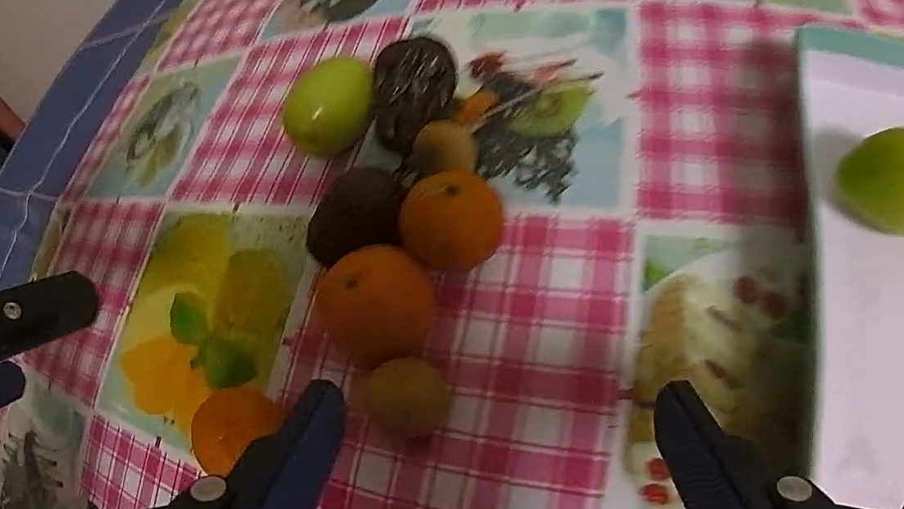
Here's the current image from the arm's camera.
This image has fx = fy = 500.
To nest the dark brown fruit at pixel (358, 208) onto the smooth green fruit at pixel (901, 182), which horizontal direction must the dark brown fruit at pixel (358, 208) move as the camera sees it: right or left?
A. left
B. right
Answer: B
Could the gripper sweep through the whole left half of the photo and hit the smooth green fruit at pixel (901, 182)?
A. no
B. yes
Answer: A
